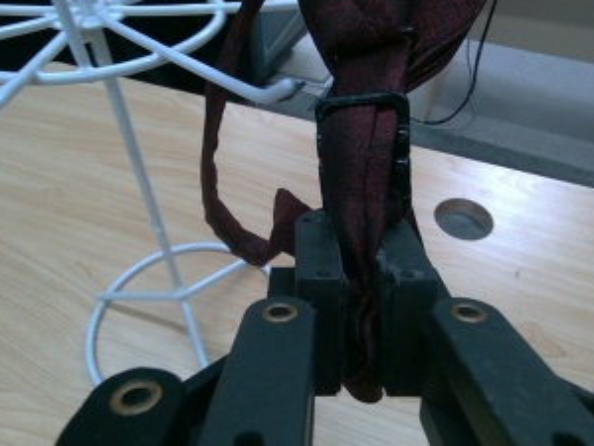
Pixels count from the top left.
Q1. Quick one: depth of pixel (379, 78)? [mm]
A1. About 90 millimeters.

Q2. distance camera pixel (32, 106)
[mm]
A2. About 500 millimeters.

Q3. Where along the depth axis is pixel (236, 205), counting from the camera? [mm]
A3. About 374 millimeters.

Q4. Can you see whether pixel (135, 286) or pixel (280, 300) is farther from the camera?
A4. Pixel (135, 286).

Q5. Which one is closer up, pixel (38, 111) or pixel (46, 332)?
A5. Pixel (46, 332).

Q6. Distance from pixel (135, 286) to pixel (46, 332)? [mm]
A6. About 63 millimeters.

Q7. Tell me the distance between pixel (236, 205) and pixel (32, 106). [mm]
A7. About 303 millimeters.

